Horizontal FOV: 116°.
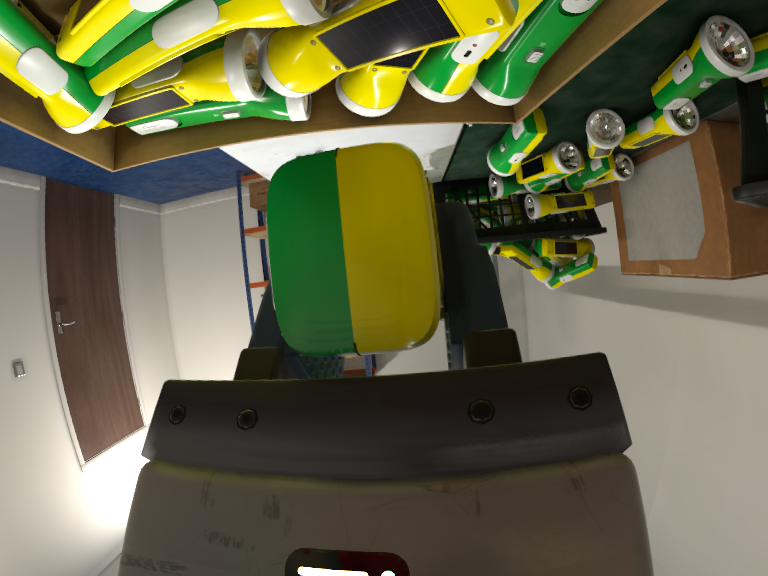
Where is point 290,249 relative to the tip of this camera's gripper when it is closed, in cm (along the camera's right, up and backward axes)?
(-1.9, -0.5, 6.1)

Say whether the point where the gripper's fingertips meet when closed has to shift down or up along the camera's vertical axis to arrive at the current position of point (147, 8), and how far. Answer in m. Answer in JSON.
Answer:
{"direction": "up", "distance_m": 0.129}

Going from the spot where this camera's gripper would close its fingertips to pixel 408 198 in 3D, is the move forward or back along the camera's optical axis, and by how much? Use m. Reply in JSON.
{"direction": "back", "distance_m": 0.064}

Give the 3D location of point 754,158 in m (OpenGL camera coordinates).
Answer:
(0.390, 0.136, -0.246)

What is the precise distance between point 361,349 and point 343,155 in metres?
0.037

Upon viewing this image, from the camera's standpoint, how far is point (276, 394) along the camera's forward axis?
0.069 m

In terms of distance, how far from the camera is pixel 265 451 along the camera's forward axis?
6.1 centimetres

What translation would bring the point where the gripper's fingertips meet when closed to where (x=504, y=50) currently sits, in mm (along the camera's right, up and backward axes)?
(91, 169, -110)

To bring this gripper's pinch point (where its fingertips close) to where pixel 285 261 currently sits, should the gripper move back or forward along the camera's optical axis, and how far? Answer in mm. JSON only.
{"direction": "back", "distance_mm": 60}

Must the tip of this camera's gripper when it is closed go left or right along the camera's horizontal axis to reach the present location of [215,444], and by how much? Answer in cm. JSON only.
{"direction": "left", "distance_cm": 3.4}

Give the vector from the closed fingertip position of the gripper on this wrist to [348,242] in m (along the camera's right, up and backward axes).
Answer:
(-0.008, -0.004, 0.062)

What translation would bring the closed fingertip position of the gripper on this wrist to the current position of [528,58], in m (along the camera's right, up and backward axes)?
(0.108, 0.162, -0.107)

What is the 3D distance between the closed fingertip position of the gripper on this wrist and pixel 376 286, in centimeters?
6.4

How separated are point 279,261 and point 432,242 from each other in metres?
0.029

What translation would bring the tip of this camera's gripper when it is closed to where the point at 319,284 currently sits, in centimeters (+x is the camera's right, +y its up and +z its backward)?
(-1.3, -1.1, 6.1)

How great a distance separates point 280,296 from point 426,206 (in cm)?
3.2

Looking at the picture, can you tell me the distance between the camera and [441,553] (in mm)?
45

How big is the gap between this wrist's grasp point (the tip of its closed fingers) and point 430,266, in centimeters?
6.4

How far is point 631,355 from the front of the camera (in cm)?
148.9

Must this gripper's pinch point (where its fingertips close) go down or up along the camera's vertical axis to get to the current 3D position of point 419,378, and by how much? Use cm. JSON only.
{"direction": "down", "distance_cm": 2.8}
